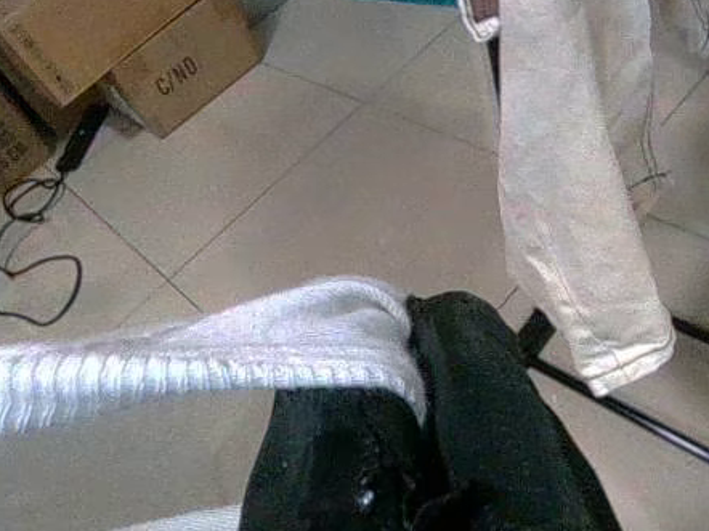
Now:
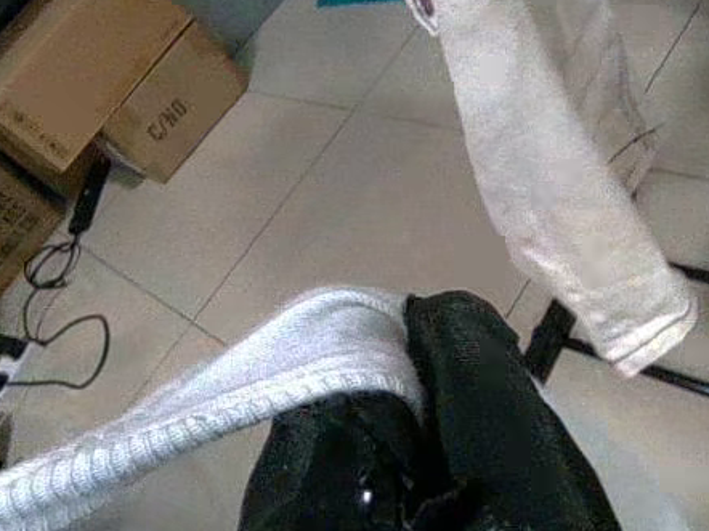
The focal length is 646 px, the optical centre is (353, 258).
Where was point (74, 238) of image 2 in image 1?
[60, 176]
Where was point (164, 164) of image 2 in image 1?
[165, 119]
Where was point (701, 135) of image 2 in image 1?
[695, 190]
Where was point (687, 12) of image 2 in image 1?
[701, 71]
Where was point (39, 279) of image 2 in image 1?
[17, 210]
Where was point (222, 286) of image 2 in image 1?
[204, 250]
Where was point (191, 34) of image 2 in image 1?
out of view
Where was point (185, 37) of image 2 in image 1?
out of view
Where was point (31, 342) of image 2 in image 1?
out of view
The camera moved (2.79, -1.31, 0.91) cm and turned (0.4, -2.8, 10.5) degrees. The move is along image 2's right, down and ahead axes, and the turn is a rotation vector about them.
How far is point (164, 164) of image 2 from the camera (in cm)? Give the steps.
Same point in image 1: (165, 119)
Lens distortion: small
Without the rotation = (165, 119) rotated by (-0.4, 2.8, -10.5) degrees = (178, 159)
Parallax in x = 178 - 164 = 14 px
Pixels from centre = 178 - 353 = -175 px
Depth = (focal length · move right - pixels from centre · move ahead) / parallax = (646 · 2.79 - (-175) · 0.91) / 14 = (1802.34 - (-159.25)) / 14 = 1961.59 / 14 = 140.1 cm
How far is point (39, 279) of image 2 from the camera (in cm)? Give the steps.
Same point in image 1: (17, 210)
Lens distortion: small
Without the rotation = (17, 210) rotated by (-0.4, 2.8, -10.5) degrees = (53, 273)
Parallax in x = 53 - 39 = 14 px
Pixels from centre = 53 - 353 = -300 px
Depth = (focal length · move right - pixels from centre · move ahead) / parallax = (646 · 2.79 - (-300) · 0.91) / 14 = (1802.34 - (-273)) / 14 = 2075.34 / 14 = 148.2 cm
